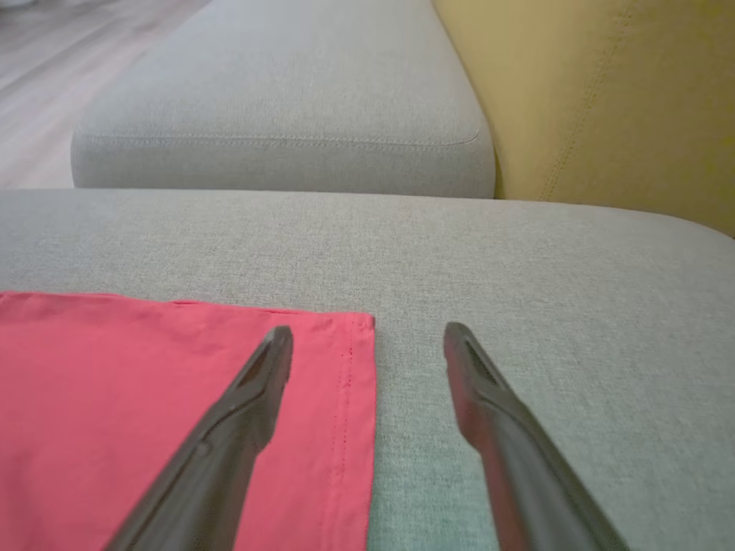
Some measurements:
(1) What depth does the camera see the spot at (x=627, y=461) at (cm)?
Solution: About 15.9 centimetres.
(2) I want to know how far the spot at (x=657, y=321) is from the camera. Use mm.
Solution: About 223 millimetres.
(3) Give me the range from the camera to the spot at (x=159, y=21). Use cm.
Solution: About 208.2 centimetres.
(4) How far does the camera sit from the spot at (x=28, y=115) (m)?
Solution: About 1.260 metres.
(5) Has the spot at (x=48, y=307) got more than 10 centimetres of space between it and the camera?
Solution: Yep.
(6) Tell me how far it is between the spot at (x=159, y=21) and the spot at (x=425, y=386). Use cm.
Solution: About 264.1 centimetres.
